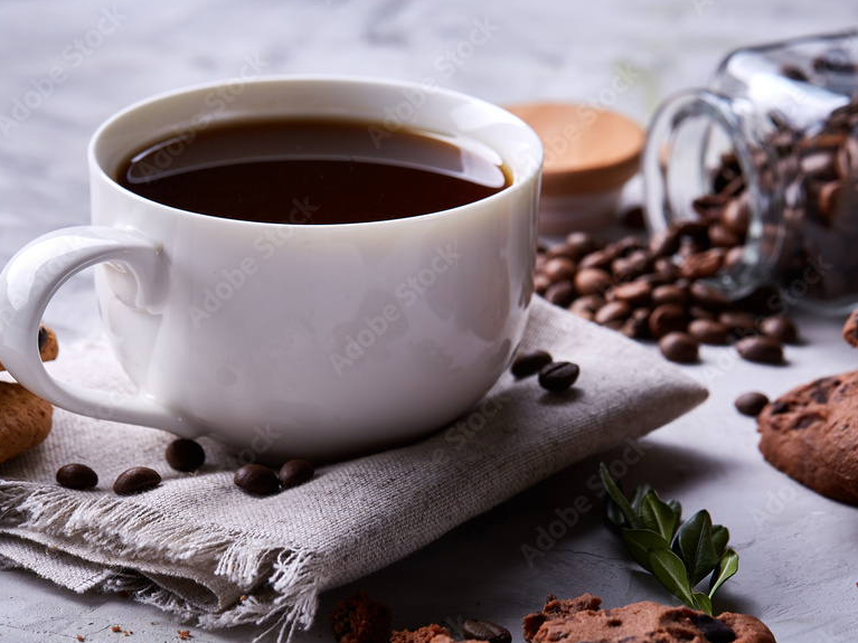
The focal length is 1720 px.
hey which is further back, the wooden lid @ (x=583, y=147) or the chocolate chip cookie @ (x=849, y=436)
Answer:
The wooden lid
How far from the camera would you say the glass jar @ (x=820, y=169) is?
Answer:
47.4 cm
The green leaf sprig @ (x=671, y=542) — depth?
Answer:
36.3 cm
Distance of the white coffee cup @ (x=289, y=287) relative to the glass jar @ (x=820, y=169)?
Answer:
18.9 cm
